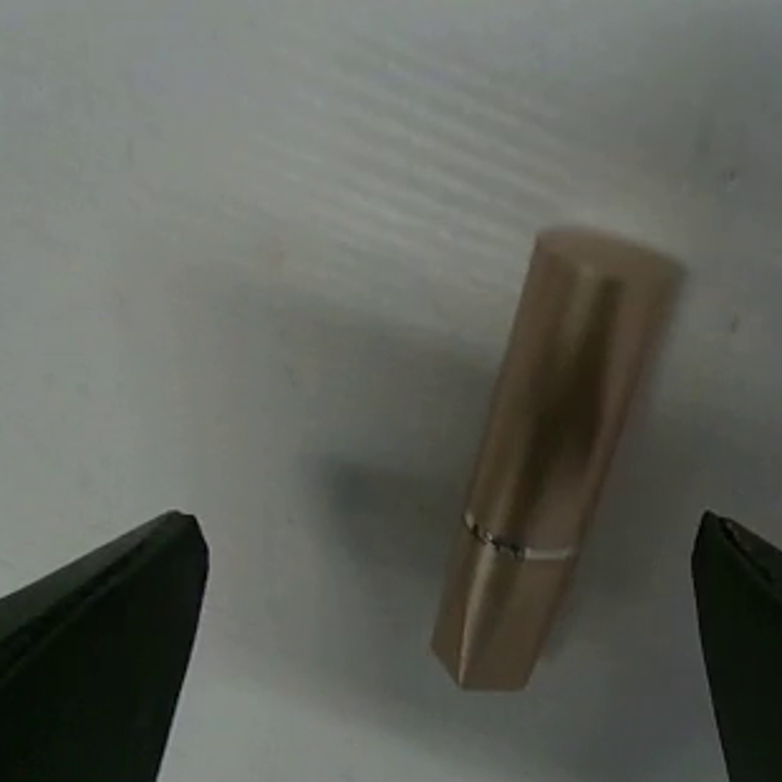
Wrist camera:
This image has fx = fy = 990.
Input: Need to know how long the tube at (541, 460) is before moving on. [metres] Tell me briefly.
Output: Physically, the tube at (541, 460) is about 0.081 m in length.
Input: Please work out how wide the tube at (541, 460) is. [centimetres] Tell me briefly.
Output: The true width of the tube at (541, 460) is 2.0 cm.
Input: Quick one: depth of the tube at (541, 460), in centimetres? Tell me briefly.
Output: The tube at (541, 460) lies at roughly 15.2 cm from the camera.
